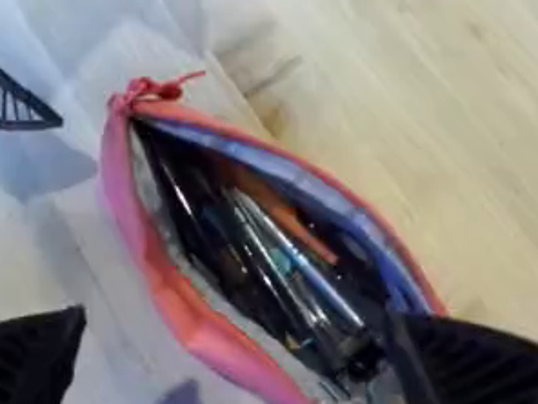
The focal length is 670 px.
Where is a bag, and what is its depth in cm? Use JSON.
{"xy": [246, 228], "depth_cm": 37.0}
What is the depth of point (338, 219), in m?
0.306
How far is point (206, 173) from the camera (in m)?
0.364
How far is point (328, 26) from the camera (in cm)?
43.3
